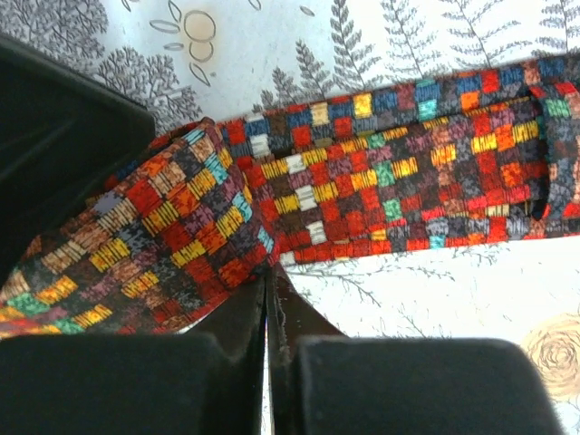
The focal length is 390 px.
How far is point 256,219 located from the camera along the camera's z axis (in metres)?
0.12

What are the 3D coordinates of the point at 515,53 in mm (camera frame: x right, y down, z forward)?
(79, -58, 141)

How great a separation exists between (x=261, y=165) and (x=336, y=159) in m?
0.03

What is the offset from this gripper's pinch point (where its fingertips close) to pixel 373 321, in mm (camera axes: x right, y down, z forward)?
(43, 23, 13)

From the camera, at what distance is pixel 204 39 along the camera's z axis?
0.13 m

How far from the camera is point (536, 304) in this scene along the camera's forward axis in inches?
6.45

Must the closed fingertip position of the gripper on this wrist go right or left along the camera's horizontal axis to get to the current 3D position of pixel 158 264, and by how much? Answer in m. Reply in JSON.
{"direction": "left", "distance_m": 0.027}

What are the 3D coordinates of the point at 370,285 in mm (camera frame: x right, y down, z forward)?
(32, 27, 158)

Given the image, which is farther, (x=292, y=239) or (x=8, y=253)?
(x=292, y=239)

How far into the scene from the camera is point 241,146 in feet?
0.46

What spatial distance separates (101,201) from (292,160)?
6.5cm

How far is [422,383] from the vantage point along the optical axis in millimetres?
31

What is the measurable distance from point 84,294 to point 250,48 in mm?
96

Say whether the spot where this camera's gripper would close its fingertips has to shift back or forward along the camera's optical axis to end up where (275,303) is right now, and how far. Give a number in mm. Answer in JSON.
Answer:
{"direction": "back", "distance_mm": 48}

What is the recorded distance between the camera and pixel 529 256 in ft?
0.52

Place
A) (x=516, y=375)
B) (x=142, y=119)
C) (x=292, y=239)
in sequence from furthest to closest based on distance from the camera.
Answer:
1. (x=292, y=239)
2. (x=142, y=119)
3. (x=516, y=375)

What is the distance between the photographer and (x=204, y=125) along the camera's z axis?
106 millimetres

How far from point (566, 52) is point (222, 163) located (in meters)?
0.13

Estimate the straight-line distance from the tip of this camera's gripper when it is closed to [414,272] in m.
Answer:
0.06

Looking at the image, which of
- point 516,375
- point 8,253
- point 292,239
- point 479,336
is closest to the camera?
point 516,375

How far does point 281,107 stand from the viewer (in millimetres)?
141

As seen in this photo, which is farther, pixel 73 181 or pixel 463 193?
pixel 463 193

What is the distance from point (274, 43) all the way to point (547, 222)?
117 mm

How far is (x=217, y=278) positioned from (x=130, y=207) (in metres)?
0.03

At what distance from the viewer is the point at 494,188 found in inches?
5.50

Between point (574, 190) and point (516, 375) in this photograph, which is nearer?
point (516, 375)

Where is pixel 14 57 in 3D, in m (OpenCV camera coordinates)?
(-0.055, -0.032, 0.075)
